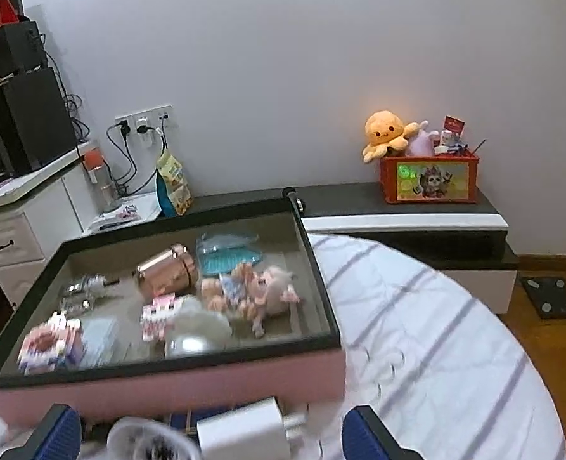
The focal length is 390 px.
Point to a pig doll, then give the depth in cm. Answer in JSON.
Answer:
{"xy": [268, 289], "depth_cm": 31.4}

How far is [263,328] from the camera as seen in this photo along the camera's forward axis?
0.319m

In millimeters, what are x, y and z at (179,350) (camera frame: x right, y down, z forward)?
(-68, 79, 243)

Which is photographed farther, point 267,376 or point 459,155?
point 459,155

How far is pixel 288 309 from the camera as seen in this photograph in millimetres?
338

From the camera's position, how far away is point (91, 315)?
0.366 metres

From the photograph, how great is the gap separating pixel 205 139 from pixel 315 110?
42.8 cm

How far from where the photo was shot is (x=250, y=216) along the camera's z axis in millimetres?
434

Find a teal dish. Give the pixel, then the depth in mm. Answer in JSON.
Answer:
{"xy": [227, 254], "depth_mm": 410}

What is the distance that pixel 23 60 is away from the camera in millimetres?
1107

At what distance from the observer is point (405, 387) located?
0.249 m

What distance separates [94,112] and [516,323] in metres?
1.817

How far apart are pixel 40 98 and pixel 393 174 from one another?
126.6 centimetres

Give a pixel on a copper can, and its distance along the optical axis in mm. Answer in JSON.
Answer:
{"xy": [167, 270], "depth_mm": 357}

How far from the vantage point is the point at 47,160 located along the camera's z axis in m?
1.241

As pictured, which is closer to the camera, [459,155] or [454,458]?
[454,458]

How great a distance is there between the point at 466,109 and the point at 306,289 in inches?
49.87

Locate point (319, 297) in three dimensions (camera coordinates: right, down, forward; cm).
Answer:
(2.8, 5.0, 29.2)

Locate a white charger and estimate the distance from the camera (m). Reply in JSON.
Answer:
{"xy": [246, 435], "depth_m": 0.194}

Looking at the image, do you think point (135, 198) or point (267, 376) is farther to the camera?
point (135, 198)

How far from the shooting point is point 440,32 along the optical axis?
1.190m

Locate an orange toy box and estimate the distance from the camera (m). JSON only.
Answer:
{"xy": [430, 181], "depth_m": 1.218}
